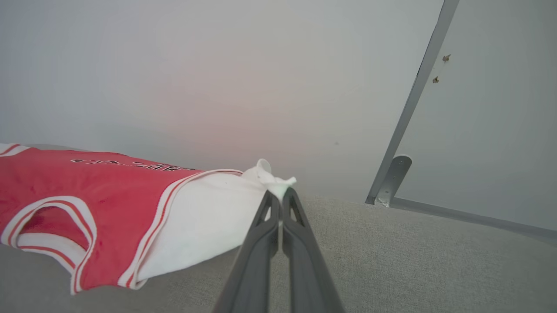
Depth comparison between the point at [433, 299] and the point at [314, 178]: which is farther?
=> point at [314, 178]
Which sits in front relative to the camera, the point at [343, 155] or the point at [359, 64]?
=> point at [359, 64]
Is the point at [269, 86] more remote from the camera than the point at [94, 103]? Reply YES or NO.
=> NO
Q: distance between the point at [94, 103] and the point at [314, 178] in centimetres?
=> 59.3
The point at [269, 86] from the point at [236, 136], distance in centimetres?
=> 15.8
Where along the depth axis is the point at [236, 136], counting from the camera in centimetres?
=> 50.6
